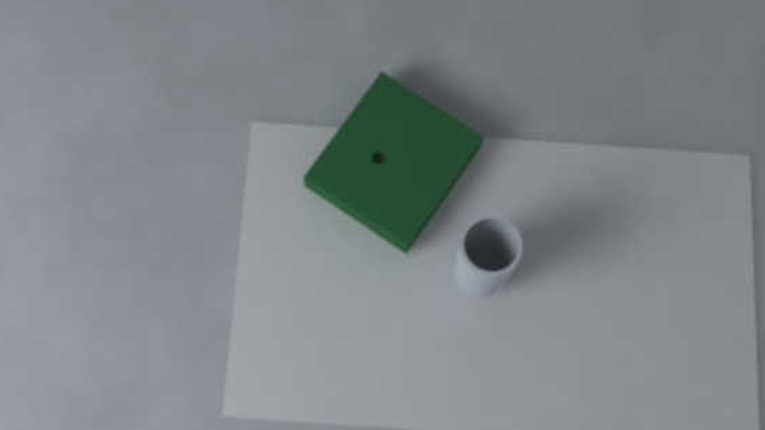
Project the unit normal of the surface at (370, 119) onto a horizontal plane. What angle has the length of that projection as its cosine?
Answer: 90°
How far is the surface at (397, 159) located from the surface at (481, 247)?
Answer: 8.6 centimeters
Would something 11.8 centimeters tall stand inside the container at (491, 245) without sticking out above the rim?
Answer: no
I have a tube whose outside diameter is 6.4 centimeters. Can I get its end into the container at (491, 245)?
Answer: no
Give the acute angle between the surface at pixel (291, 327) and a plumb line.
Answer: 90°
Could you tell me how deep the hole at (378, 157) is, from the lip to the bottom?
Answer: 0.9 centimeters
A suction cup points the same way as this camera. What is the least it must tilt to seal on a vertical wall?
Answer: 74°
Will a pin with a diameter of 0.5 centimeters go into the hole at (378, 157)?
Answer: yes
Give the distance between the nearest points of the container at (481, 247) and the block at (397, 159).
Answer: 3.1 centimeters
